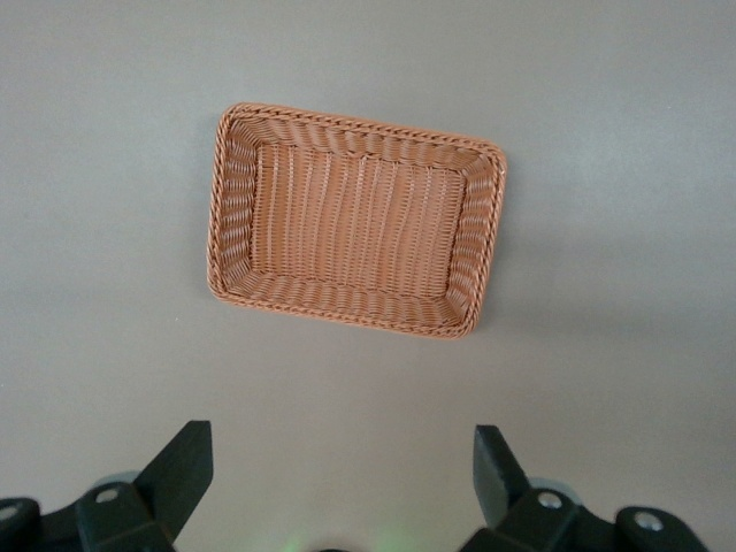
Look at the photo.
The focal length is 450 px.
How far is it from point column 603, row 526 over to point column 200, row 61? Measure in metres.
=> 0.635 metres.
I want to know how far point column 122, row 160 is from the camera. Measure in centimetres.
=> 59.4 centimetres.
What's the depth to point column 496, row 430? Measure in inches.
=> 5.7 inches.
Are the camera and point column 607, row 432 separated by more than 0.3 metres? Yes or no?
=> Yes.
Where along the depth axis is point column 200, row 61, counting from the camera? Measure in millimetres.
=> 567 millimetres.
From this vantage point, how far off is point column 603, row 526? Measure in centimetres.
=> 10.3 centimetres.
